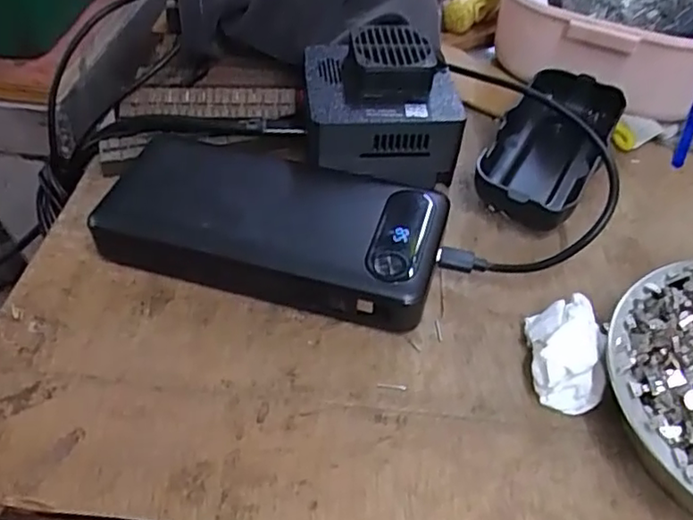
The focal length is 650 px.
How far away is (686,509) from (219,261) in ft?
0.664

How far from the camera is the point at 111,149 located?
0.345m

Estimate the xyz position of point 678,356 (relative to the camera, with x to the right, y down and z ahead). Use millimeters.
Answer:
(123, 36, 241)

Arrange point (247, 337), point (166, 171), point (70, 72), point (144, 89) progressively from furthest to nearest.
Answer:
point (70, 72), point (144, 89), point (166, 171), point (247, 337)

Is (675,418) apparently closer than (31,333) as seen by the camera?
Yes

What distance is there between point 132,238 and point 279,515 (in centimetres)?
13.7

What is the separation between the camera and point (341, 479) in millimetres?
237

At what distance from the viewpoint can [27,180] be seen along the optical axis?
21.22 inches

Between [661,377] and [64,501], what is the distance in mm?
218

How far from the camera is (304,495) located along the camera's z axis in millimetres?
232

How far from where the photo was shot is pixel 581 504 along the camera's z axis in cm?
23.2

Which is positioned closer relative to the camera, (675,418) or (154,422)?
(675,418)

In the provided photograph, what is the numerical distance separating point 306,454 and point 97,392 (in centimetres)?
8.7

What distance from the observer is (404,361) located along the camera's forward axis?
270mm

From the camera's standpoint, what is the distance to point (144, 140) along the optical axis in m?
0.344

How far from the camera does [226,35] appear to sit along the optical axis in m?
0.375

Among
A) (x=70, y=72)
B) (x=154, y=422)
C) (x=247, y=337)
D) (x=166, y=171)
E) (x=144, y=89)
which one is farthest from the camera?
(x=70, y=72)

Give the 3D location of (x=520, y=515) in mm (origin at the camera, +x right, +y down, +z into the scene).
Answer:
(61, 90, 228)

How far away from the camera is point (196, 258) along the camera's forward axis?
284 millimetres

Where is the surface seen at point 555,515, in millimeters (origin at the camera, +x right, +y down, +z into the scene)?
(74, 90, 229)

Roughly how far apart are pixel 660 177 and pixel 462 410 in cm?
19.2

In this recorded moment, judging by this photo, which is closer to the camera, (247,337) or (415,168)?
(247,337)
